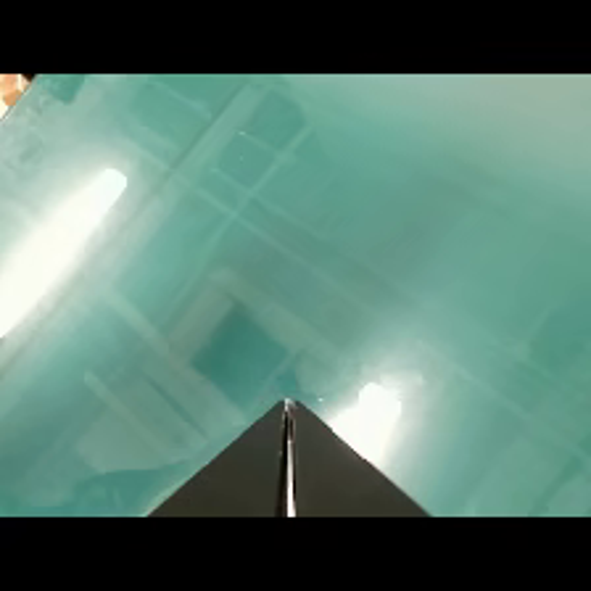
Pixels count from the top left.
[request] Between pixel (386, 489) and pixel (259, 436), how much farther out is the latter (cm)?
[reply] 2.4 cm.
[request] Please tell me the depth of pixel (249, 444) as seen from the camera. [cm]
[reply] 13.5 cm.
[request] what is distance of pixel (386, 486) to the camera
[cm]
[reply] 11.8 cm.
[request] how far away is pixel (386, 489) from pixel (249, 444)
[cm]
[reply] 3.3 cm.
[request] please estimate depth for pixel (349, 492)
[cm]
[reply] 11.3 cm.
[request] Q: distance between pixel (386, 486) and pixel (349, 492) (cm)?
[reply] 0.9 cm.
